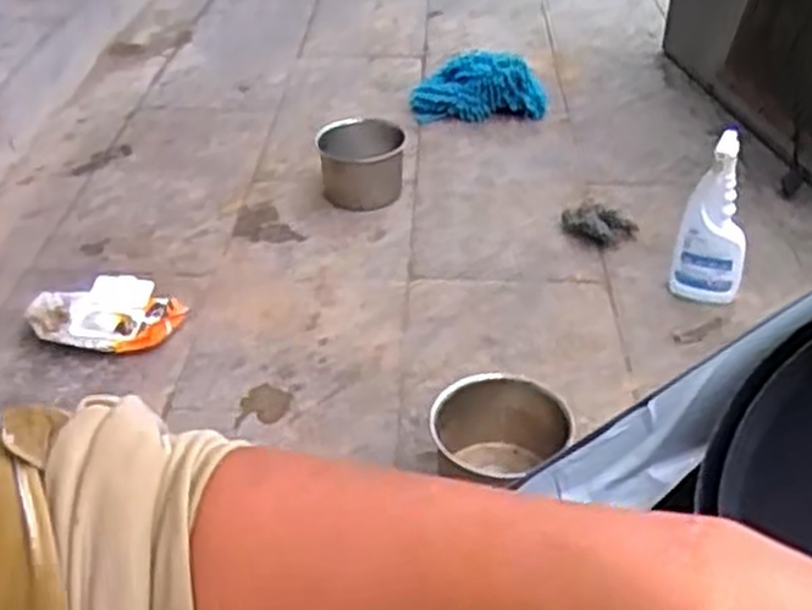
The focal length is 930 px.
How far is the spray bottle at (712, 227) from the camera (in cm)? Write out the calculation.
Endpoints: (732, 128), (701, 302)
Physical size ≈ 24.9 cm
Size in the image = sqrt((732 - 701)^2 + (302 - 128)^2) = 177 px
Distance from the camera = focal length * physical size / size in the image = 930 * 24.9 / 177 = 130.8 cm
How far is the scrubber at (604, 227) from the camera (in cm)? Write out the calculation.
Endpoints: (565, 209), (632, 238)
Physical size ≈ 11.8 cm
Size in the image = sqrt((632 - 565)^2 + (238 - 209)^2) = 73 px
Distance from the camera = focal length * physical size / size in the image = 930 * 11.8 / 73 = 150.3 cm
